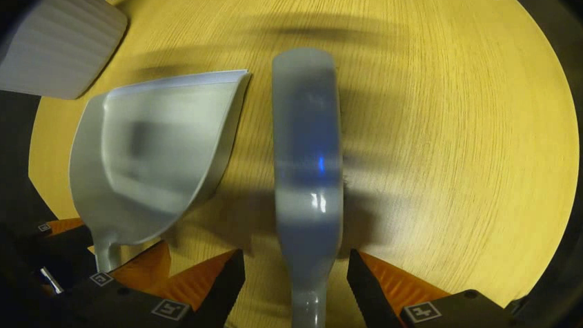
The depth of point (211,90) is 158 mm.
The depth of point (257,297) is 152 mm.
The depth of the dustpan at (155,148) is 169 mm.
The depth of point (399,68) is 129 mm.
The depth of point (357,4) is 130 mm.
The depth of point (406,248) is 129 mm.
